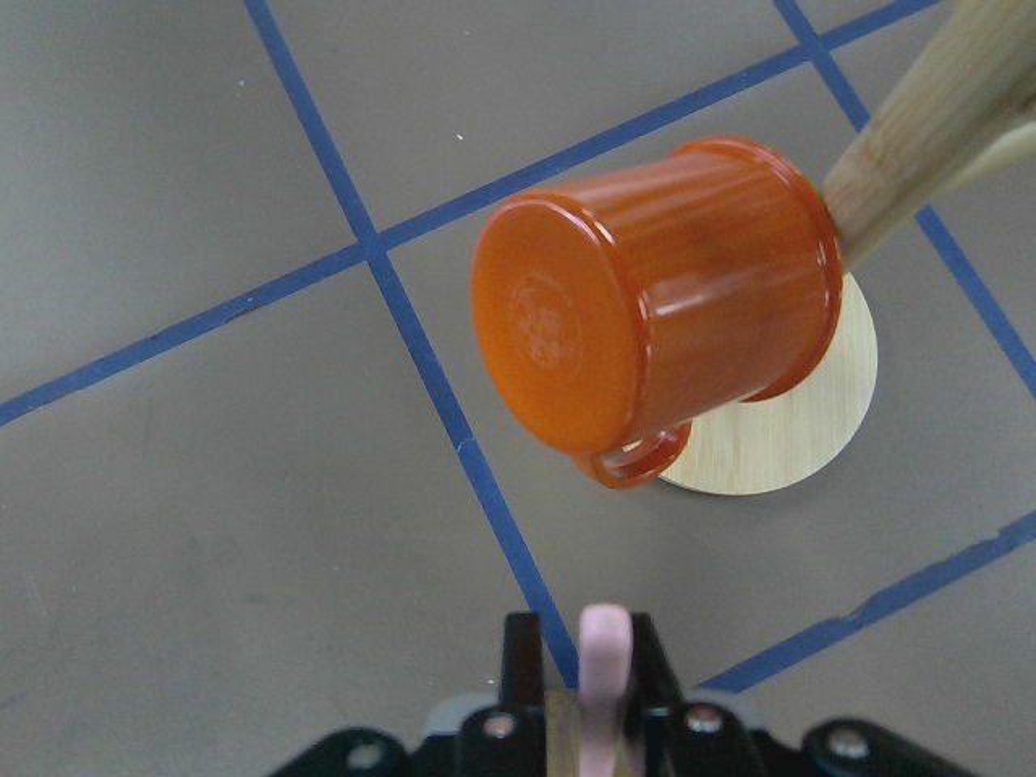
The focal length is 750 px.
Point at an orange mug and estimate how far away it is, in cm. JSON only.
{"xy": [653, 295], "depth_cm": 16.1}
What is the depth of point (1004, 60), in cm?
12.0
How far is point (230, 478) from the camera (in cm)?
32.8
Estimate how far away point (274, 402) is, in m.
0.334
